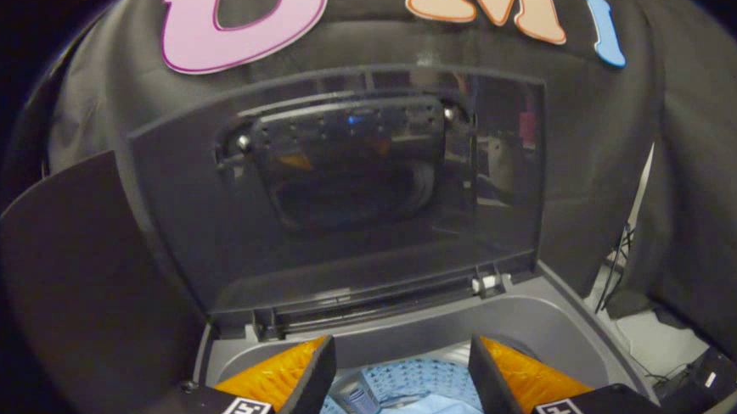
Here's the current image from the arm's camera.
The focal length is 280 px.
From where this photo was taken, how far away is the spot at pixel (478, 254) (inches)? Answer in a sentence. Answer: The spot at pixel (478, 254) lies at roughly 9.6 inches from the camera.
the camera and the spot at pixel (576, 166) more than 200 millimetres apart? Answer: Yes
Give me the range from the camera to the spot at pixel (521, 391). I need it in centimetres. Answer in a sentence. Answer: The spot at pixel (521, 391) sits 6.8 centimetres from the camera.
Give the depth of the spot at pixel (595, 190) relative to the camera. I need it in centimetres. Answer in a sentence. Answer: From where the picture was taken, the spot at pixel (595, 190) is about 51.0 centimetres away.
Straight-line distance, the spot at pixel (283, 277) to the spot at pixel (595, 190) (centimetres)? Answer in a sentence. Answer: Taking depth into account, the spot at pixel (283, 277) and the spot at pixel (595, 190) are 69.1 centimetres apart.
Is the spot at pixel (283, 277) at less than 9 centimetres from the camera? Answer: No
